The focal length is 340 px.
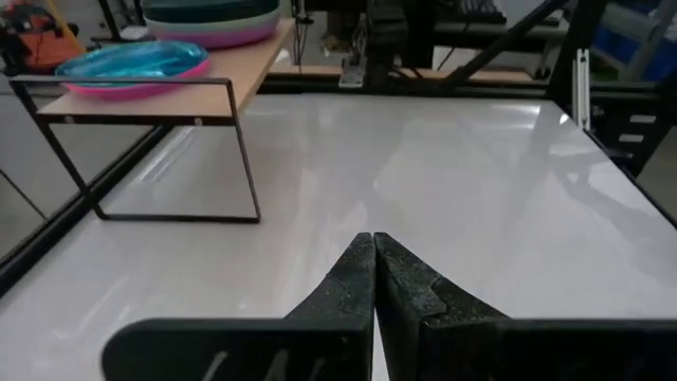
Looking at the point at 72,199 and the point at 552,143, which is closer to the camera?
the point at 72,199

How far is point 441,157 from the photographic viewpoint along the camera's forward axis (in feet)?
1.717

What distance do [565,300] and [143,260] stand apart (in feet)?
1.433

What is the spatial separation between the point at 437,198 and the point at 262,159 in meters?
0.265

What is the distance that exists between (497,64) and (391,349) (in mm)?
876

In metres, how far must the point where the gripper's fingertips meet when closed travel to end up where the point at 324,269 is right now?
0.260

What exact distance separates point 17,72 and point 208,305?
3943mm

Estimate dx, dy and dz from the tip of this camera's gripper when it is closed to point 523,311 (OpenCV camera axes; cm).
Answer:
(16.0, 9.1, 20.9)

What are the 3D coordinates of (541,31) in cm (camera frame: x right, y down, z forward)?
(47.9, -39.1, 81.3)

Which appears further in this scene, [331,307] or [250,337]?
[331,307]

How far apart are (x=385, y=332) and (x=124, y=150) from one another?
1.845ft

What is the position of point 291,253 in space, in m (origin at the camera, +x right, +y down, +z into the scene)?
(-0.055, 0.065, 0.378)

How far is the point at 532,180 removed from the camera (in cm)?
47.5

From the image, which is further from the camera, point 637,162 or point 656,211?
point 637,162

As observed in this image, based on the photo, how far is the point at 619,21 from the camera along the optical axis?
1.631 metres

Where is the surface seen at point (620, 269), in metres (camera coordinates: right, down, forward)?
(0.291, 0.078, 0.354)

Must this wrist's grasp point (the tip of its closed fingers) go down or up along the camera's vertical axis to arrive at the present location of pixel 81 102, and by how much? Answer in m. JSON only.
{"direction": "up", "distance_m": 0.111}

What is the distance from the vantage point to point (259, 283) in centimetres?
34.8

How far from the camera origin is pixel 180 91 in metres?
0.361

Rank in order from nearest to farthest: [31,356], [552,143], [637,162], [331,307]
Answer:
1. [331,307]
2. [31,356]
3. [552,143]
4. [637,162]

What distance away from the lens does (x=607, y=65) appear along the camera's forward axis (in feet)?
5.852

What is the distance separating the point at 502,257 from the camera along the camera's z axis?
0.369 m

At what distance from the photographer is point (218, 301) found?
1.089 feet

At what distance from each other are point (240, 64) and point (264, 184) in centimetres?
15.9

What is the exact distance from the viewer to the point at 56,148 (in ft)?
1.159

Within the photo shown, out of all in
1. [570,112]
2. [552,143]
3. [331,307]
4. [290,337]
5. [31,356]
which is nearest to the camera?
[290,337]

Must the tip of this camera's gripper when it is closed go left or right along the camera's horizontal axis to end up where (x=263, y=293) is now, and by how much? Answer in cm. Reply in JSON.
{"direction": "left", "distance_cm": 8.7}
